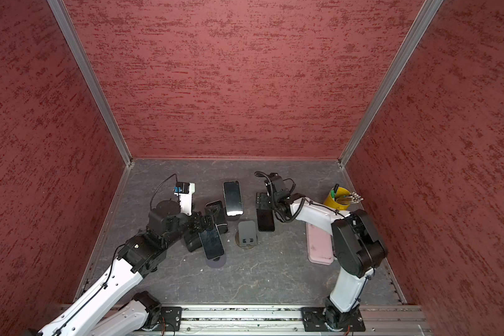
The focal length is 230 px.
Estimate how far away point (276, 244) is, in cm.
93.5
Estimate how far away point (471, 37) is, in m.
0.620
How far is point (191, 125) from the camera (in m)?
1.086
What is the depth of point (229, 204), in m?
0.952
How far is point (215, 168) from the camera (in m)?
1.202
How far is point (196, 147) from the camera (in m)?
1.208
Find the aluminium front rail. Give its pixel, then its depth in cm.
(194, 319), 76.6 cm
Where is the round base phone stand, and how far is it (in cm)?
(218, 262), 87.9 cm
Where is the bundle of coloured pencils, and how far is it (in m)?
(353, 198), 0.864 m
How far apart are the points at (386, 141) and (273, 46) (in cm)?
61.2
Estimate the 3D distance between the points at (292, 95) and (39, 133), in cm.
92.2
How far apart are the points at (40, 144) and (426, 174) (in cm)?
124.0
